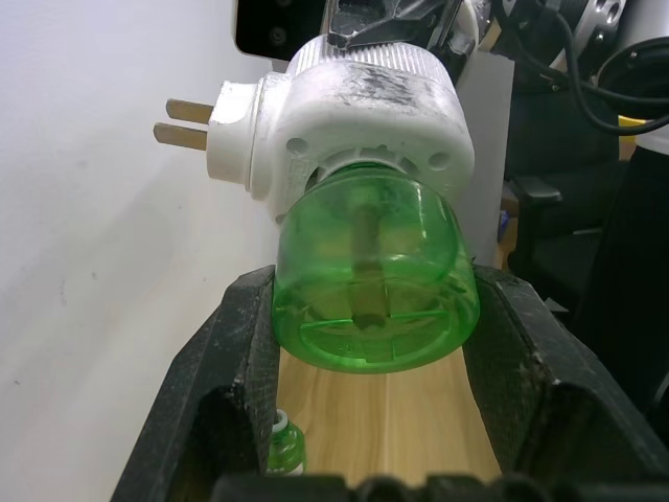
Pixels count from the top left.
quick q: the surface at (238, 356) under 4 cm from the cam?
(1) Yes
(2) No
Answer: (2) No
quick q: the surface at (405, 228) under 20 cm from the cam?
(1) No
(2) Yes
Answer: (2) Yes
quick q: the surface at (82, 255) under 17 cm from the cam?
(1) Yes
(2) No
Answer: (2) No
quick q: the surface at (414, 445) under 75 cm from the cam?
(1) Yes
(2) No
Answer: (1) Yes
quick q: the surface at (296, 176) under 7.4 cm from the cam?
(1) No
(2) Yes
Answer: (1) No
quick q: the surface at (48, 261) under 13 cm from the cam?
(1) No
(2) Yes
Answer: (1) No
